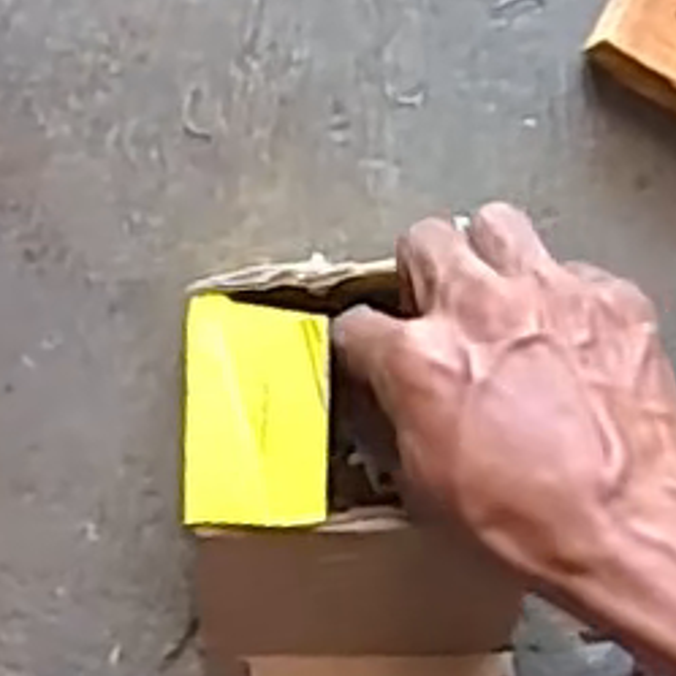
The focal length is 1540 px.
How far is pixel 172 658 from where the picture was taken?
55.0cm

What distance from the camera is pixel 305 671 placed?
548 millimetres

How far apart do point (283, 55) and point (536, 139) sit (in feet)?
0.32

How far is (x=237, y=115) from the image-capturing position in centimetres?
55.7

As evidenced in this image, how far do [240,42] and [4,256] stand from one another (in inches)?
4.49

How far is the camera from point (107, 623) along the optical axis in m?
0.55

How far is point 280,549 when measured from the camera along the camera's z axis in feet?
1.79

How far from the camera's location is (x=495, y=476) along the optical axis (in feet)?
1.41

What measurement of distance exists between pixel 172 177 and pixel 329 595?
159 millimetres

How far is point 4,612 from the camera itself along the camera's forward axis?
54.8cm

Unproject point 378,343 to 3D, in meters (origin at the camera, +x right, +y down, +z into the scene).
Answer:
(0.012, 0.002, 0.455)

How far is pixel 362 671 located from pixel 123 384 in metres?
0.13

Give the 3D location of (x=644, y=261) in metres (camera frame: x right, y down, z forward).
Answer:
(0.114, -0.028, 0.565)

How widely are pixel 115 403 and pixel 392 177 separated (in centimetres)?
12.8

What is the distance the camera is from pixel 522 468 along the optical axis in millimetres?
431

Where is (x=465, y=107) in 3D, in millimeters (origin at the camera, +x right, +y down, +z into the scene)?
(47, -85, 564)

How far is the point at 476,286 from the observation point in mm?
453
